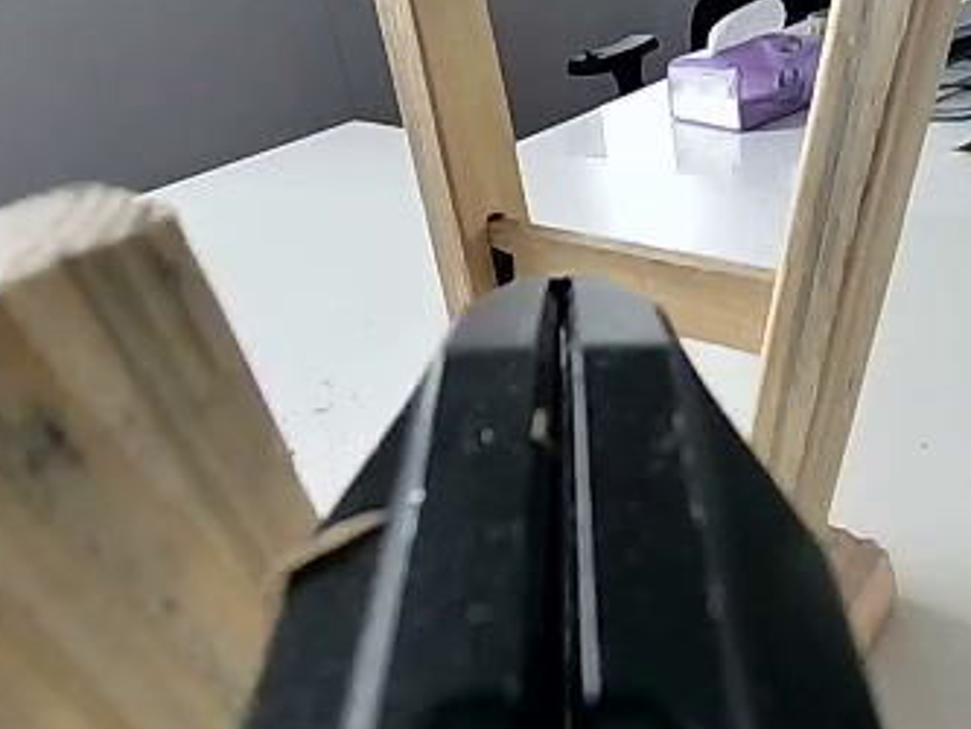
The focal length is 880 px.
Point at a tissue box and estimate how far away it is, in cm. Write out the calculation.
Position in the image: (747, 83)
Endpoints: (738, 44), (759, 123)
Apparent size = sqrt((759 - 738)^2 + (123 - 44)^2) = 82 px
Physical size ≈ 7.3 cm
Distance from the camera = focal length * physical size / apparent size = 880 * 7.3 / 82 = 78.3 cm
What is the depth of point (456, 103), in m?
0.284
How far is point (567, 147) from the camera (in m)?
0.822
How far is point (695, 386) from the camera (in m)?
0.078
